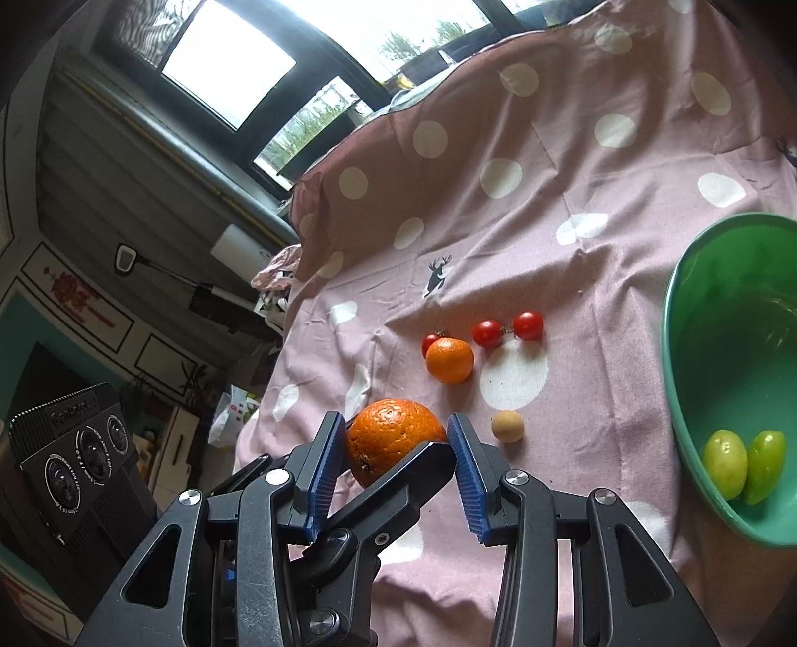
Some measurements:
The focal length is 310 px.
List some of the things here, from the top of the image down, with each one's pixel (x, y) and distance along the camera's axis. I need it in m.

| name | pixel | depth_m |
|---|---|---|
| red cherry tomato | [527, 326] | 0.256 |
| red cherry tomato | [487, 334] | 0.282 |
| white plastic bag | [233, 406] | 0.954 |
| small tan round fruit | [507, 426] | 0.218 |

